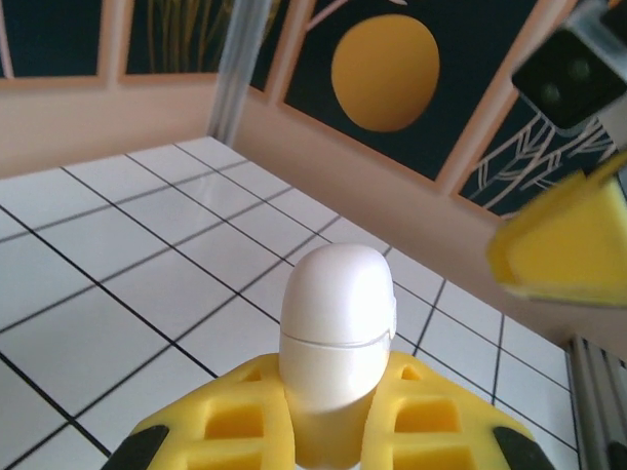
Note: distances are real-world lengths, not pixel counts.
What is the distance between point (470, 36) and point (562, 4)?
0.115m

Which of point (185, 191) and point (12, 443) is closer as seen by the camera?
point (12, 443)

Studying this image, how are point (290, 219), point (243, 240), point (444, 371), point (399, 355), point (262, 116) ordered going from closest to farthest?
point (399, 355) → point (444, 371) → point (243, 240) → point (290, 219) → point (262, 116)

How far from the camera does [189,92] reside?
2.265 feet

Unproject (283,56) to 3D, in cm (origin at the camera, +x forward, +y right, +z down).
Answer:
(71.1, -5.3, -31.3)

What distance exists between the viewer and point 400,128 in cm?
66.9

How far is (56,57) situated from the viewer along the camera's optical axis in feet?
1.522

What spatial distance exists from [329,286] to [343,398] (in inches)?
0.78

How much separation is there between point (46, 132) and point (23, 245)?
176 millimetres

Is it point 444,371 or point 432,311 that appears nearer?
point 444,371

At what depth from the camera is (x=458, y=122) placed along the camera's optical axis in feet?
2.057

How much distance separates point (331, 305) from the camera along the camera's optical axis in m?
0.072

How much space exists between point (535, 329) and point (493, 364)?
222mm

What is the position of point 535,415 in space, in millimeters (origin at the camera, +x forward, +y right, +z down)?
(466, 256, 208)

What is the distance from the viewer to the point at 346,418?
2.87 inches

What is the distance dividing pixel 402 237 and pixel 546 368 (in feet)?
0.978

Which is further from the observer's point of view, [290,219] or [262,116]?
[262,116]

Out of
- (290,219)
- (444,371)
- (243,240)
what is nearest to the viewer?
(444,371)

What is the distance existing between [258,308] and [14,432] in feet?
0.758

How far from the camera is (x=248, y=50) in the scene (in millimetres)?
719

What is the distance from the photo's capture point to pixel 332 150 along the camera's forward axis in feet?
2.402

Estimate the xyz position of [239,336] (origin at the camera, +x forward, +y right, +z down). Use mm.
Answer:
(407, -74, 101)

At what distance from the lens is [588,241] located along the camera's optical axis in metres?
0.128
